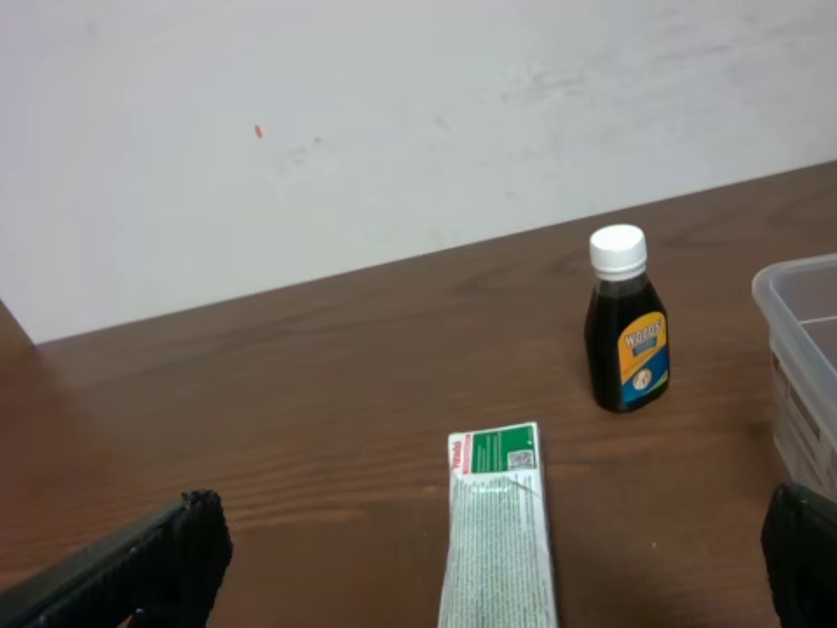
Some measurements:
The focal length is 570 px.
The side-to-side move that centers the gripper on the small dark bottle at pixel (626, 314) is 3.2 in to the right.
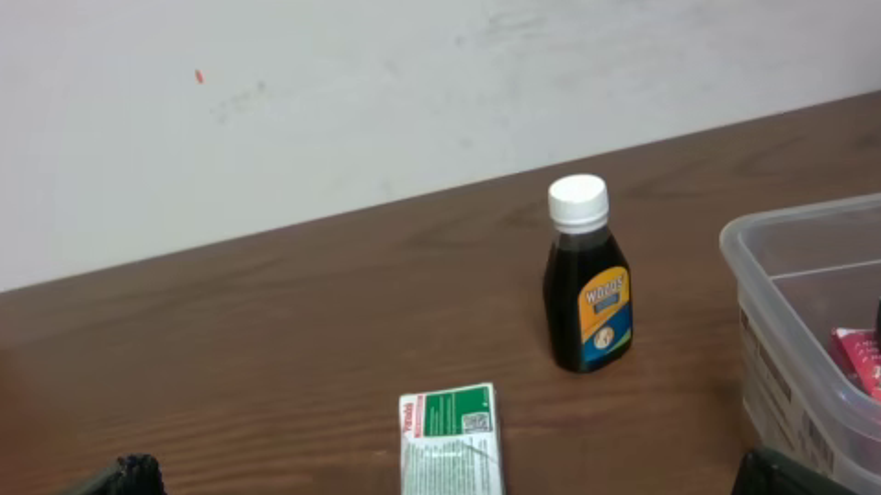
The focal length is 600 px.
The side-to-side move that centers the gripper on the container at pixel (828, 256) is 7.2 in to the right.
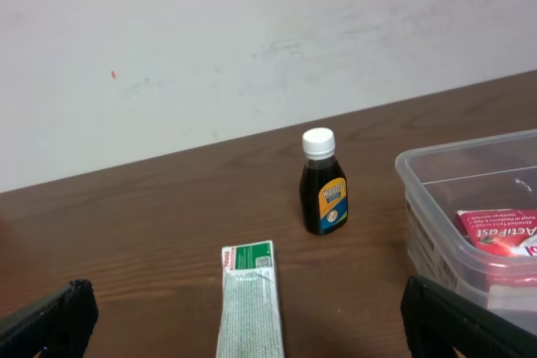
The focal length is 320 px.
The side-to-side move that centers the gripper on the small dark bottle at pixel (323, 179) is 3.2 in to the right.
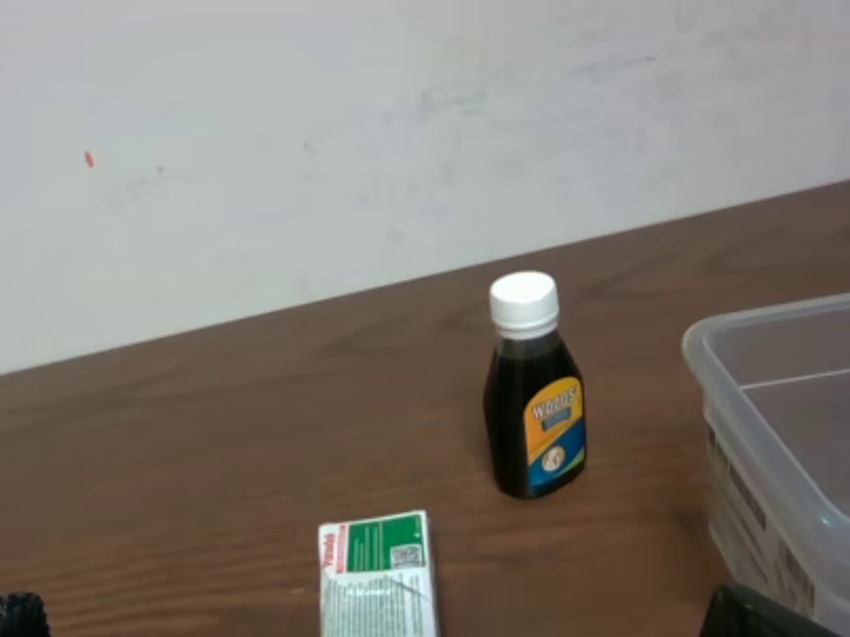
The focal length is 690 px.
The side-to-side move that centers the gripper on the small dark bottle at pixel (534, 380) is 3.2 in to the right.
